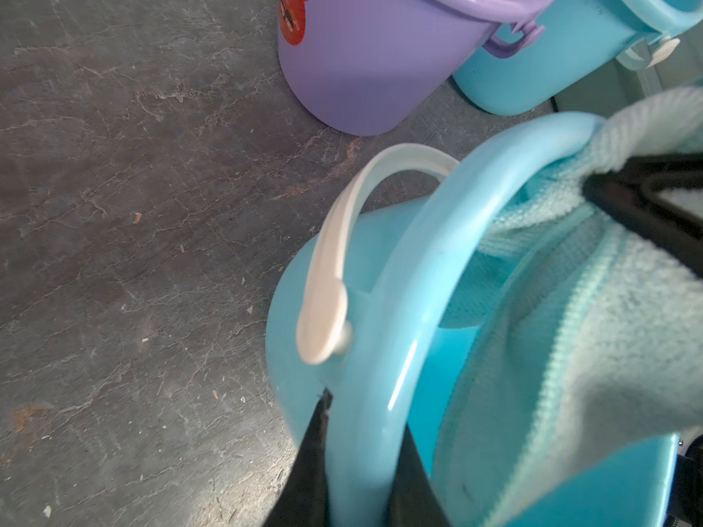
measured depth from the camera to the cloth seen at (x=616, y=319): 85 millimeters
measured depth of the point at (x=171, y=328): 236 millimeters
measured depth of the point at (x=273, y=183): 281 millimeters
